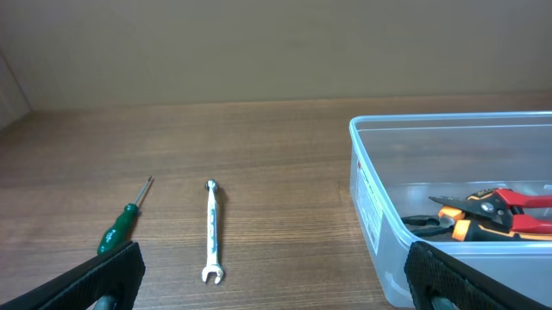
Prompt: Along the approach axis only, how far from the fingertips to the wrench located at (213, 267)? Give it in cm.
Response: 12.4

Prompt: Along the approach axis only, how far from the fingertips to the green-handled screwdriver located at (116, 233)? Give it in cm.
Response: 16.0

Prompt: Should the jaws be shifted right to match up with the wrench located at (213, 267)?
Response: No.

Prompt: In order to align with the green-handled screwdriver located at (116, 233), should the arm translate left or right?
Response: left

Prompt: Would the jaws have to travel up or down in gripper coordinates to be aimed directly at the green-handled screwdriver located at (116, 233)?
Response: down

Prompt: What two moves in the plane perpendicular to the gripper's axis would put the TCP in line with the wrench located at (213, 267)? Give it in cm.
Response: left: 6.1 and down: 14.4

